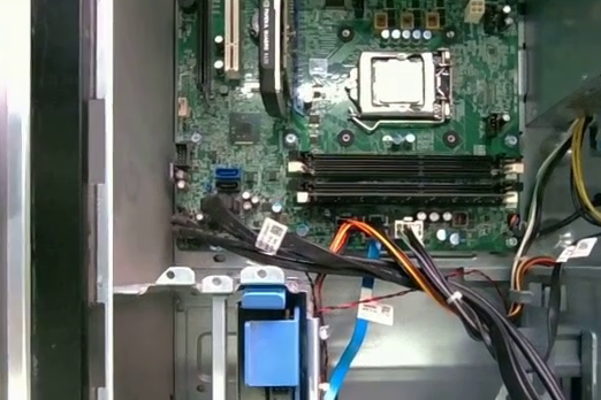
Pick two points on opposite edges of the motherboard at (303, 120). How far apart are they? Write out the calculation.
True size ≈ 24.3 cm
Opposite edges: (176, 120), (519, 120)
Size in pixels = 519 - 176 = 343 px
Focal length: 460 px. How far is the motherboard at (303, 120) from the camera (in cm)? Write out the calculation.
Distance from the camera = focal length · true size / size in pixels = 460 · 24.3 / 343 = 32.6 cm
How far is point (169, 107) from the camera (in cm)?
31.0
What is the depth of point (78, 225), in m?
0.163
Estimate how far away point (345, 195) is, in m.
0.289
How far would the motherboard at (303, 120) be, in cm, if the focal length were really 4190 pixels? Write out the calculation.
Distance from the camera = focal length · true size / size in pixels = 4190 · 24.3 / 343 = 296.8 cm
